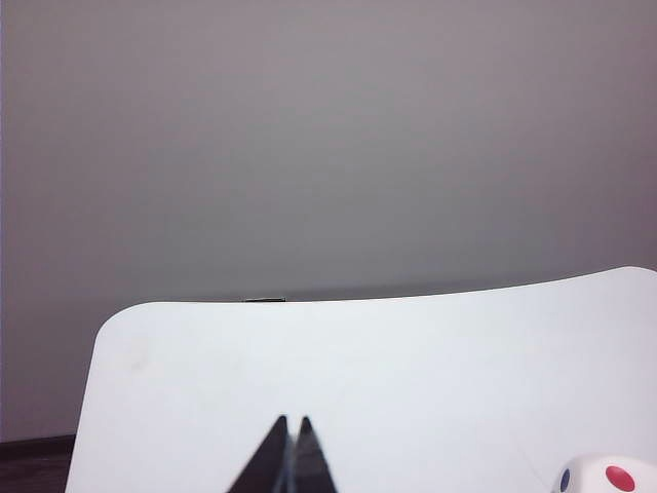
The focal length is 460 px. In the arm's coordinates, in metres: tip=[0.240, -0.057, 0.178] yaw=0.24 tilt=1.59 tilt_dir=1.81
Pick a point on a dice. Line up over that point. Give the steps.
Dice: at (611, 476)
Going straight down, the gripper lands: below the picture
Error right in the picture: about 0.183 m
Error up in the picture: about 0.116 m
Picture right, in the arm's axes = (cos(yaw), sin(yaw)) = (cos(0.24), sin(0.24)) = (0.971, 0.238)
Picture up, in the arm's axes = (-sin(yaw), cos(yaw)) = (-0.238, 0.971)
Move = error right * picture right + error up * picture up = 0.183 * (0.971, 0.238) + 0.116 * (-0.238, 0.971) = (0.150, 0.156) m
Goal = tip + move = (0.240, -0.057) + (0.150, 0.156) = (0.390, 0.099) m
Distance to move = sqrt(0.150^2 + 0.156^2) = 0.216 m
Lined up before the move (within 0.02 m)? 0.216 >= 0.02, so no
